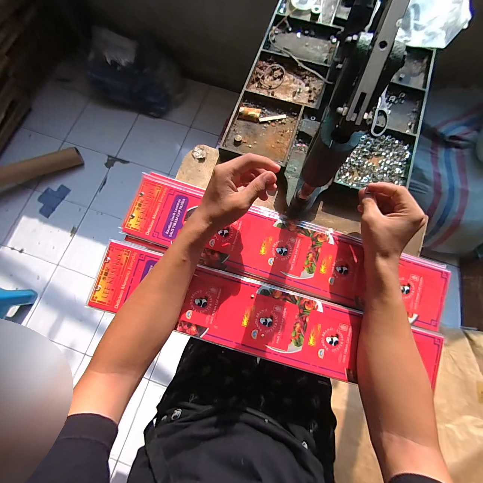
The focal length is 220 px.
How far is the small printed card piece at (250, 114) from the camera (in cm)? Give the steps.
Edge pixels: (238, 111), (260, 116)
Real size ≈ 4.4 cm
Apparent size = √((260 - 238)² + (116 - 111)²) = 23 px
Depth = focal length · real size / apparent size = 220 · 4.4 / 23 = 42.1 cm
